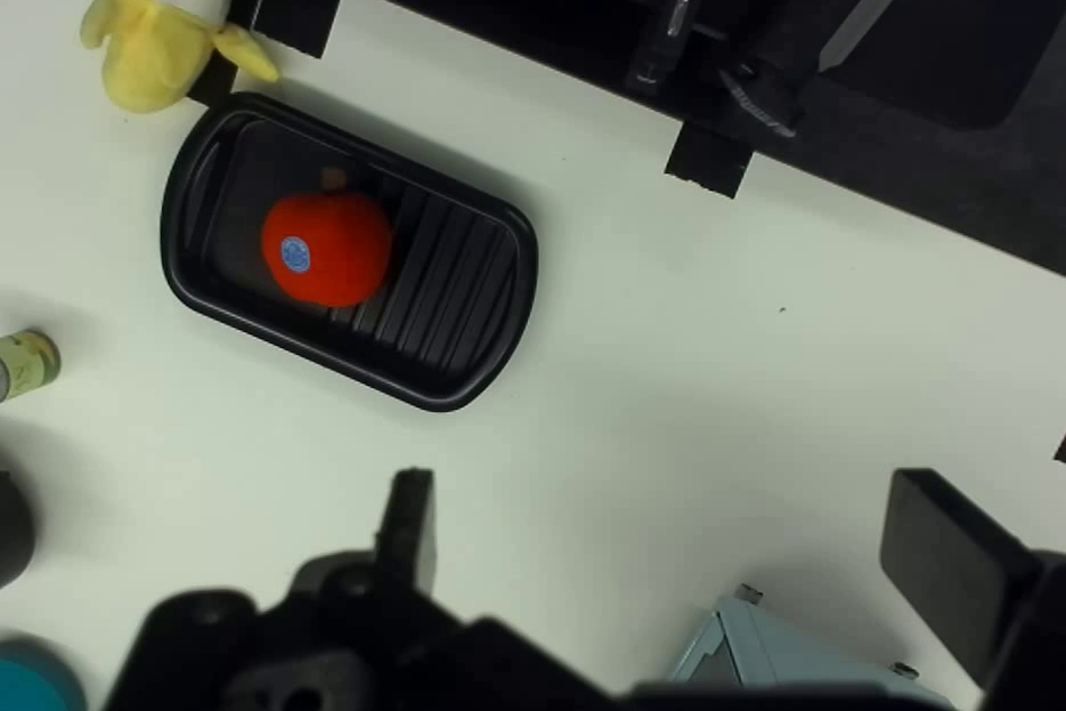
Does the black tray near (x=424, y=341) fit in 120 millimeters of space side to side? (yes/no)
No.
Grasp planning: width of the red plush near (x=327, y=231)? Roughly is fine.
79 millimeters.
Estimate the actual length of the black tray near (x=424, y=341). Roughly is fine.
256 millimeters.
Tell me the distance between the camera and the red plush near (x=327, y=231). Roughly is fine.
507 millimeters.
